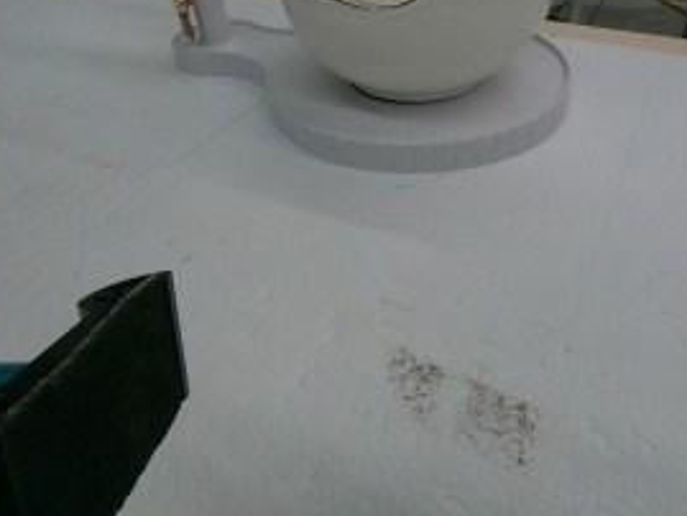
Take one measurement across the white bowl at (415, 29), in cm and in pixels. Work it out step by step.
Physical span ≈ 11.1 cm
Edge pixels: (297, 33), (535, 33)
Span in pixels = 535 − 297 = 238 px
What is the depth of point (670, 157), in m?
0.26
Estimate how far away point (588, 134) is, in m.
0.28
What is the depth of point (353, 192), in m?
0.25
